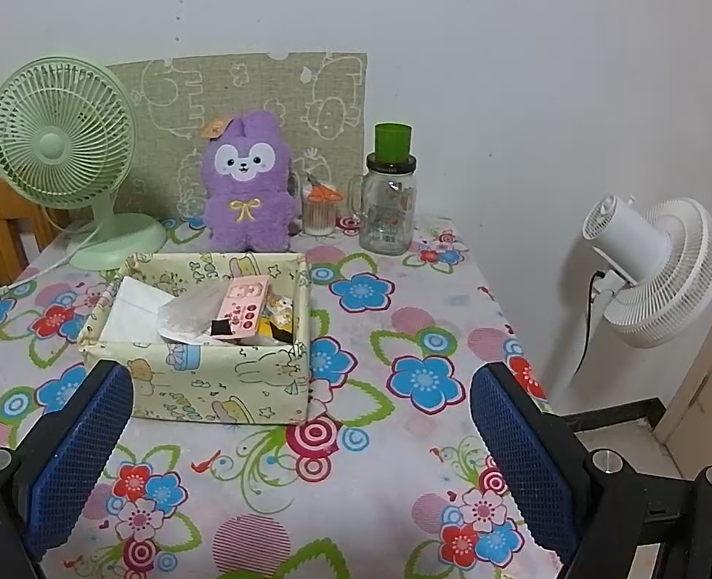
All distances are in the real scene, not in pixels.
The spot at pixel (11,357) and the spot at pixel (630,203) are 1026 millimetres apart.
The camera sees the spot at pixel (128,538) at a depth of 278 millimetres.
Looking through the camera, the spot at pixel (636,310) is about 680 millimetres away.
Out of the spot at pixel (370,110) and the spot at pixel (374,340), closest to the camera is the spot at pixel (374,340).
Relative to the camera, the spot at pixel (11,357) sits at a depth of 421 millimetres.
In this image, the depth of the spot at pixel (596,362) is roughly 1103 millimetres.
